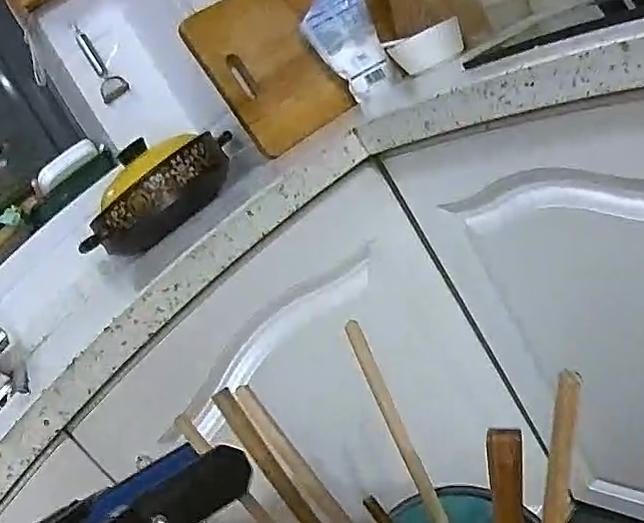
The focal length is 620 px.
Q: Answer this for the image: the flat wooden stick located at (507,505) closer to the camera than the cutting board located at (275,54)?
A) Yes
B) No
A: A
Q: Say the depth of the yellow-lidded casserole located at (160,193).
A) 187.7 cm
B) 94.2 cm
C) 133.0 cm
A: B
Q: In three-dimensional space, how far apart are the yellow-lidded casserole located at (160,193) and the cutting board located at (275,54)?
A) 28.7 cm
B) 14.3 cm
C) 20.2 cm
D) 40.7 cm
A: A
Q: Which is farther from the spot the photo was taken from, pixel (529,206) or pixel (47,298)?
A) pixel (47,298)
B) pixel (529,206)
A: A
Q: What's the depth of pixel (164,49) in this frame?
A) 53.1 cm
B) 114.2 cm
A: B
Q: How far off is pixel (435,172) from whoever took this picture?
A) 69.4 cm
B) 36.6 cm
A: A
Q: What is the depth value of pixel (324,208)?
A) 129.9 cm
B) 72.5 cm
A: B
